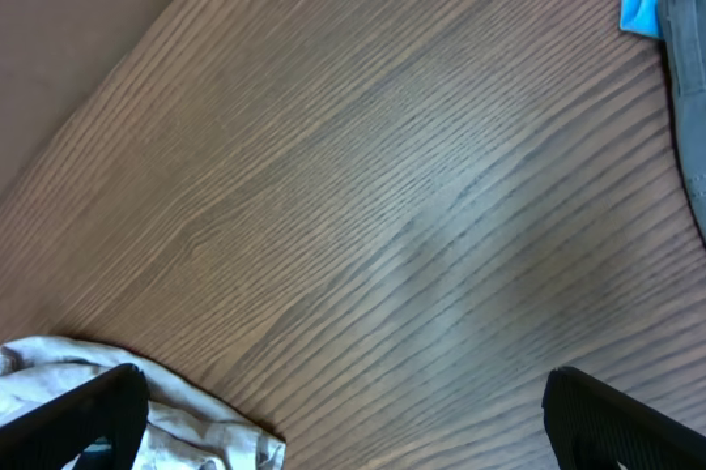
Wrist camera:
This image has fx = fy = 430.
how far left or right do the fingers have to go to be in line with the cloth at (199, 436)
A rough figure will do.
Left 115 millimetres
How much up or down, in tool terms, separates the jaws' aim from the cloth at (199, 436)? A rough figure will do.
Down 210 millimetres
Report the distance the cloth at (199, 436) lies ahead of the fingertips along the gripper's heading. A rough figure will do.
~161 millimetres
